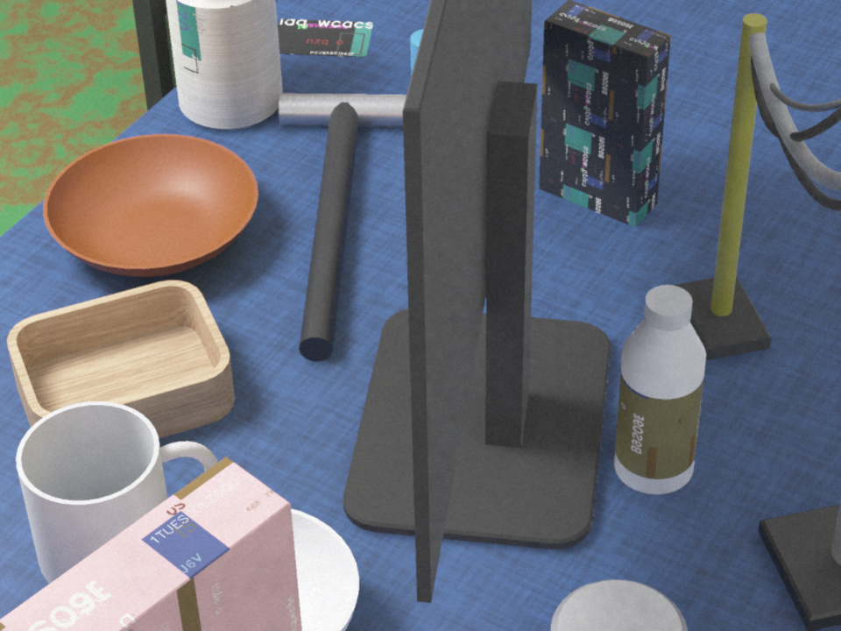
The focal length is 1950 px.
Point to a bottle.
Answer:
(660,395)

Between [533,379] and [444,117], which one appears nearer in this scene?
[444,117]

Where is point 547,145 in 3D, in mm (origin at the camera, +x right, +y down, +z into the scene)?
(101, -135, 1547)

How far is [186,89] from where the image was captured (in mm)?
1631

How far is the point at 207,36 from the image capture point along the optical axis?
5.179 ft

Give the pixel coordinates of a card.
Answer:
[324, 38]

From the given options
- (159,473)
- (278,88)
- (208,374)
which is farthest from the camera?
(278,88)

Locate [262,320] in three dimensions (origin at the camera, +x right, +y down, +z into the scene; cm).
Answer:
(-12.0, 0.4, 147.1)

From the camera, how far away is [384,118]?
5.356 ft

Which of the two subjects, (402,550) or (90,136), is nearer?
(402,550)

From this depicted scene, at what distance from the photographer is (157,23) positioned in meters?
2.81

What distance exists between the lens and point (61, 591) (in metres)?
0.91

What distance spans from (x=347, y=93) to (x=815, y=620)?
2.201ft

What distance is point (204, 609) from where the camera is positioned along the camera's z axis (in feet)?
3.05

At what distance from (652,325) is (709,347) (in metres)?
0.18

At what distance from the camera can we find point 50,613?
35.26 inches

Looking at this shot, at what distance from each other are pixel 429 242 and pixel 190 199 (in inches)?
26.16

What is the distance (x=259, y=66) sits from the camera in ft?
5.29

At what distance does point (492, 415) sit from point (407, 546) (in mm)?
109
